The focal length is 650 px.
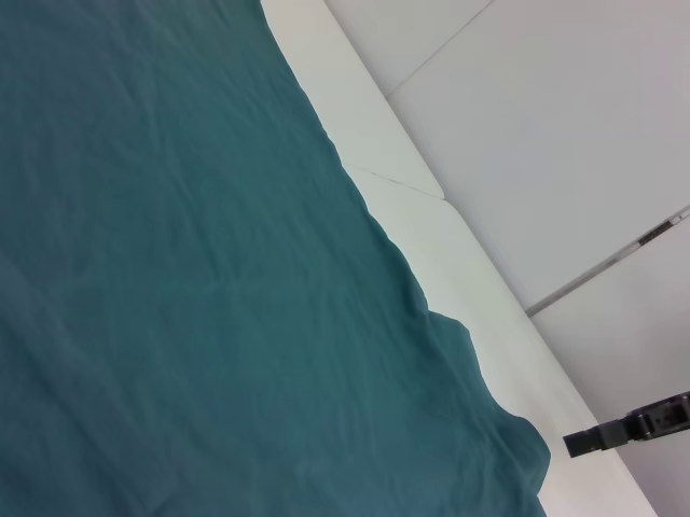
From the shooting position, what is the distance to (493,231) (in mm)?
882

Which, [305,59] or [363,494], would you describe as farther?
[305,59]

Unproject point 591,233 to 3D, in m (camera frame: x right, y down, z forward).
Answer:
(0.311, -0.036, 0.813)

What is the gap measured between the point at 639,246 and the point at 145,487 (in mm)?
691

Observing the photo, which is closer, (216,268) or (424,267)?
(216,268)

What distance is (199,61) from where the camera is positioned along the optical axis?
539mm

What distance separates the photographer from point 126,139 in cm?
39.1

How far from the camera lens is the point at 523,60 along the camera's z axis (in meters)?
0.863

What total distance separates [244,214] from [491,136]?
538 mm

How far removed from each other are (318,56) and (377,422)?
1.819 feet

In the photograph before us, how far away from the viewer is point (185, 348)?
1.051 ft

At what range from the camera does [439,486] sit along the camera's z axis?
41.5 cm

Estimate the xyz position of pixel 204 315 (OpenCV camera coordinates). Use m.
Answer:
(-0.070, 0.028, 0.345)

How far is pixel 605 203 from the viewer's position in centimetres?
80.4

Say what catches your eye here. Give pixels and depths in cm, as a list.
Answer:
- shirt (193, 302): 34.6 cm

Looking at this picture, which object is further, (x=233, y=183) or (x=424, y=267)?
(x=424, y=267)

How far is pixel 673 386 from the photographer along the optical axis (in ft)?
2.509

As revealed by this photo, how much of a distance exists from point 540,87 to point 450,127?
13.0 centimetres
